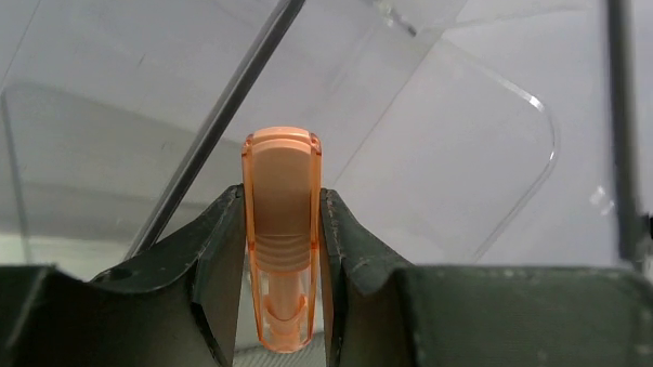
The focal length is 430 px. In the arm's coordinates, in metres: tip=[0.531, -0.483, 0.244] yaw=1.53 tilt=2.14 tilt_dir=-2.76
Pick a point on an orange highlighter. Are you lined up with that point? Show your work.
Orange highlighter: at (281, 156)
Where the gripper would land if lowered straight down: (283, 198)
Error right in the picture ≈ -0.010 m
Error up in the picture ≈ -0.007 m, after correcting for the viewing angle (in raw pixels, the point is above the landing spot)
Picture right, in the arm's axes = (cos(yaw), sin(yaw)) = (cos(1.53), sin(1.53)) = (0.041, 0.999)
Picture up, in the arm's axes = (-sin(yaw), cos(yaw)) = (-0.999, 0.041)
Move = error right × picture right + error up × picture up = -0.010 × (0.041, 0.999) + (-0.007) × (-0.999, 0.041) = (0.007, -0.010) m
New position = tip + move = (0.531, -0.483) + (0.007, -0.010) = (0.538, -0.493) m
Distance to move = √(0.007² + (-0.010)²) = 0.012 m
Lined up (within 0.02 m)? 0.012 < 0.02, so yes
